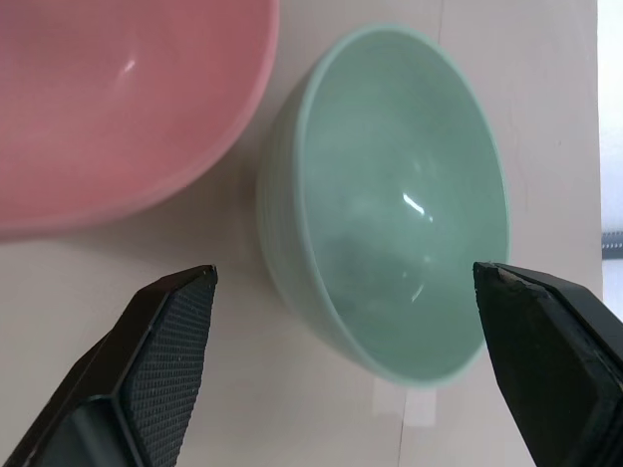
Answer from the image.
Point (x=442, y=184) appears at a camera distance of 7.8 in.
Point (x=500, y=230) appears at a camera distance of 7.8 in.
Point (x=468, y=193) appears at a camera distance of 7.8 in.
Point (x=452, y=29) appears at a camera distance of 11.2 in.
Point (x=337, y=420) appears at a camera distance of 7.7 in.
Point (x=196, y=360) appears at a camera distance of 3.4 in.
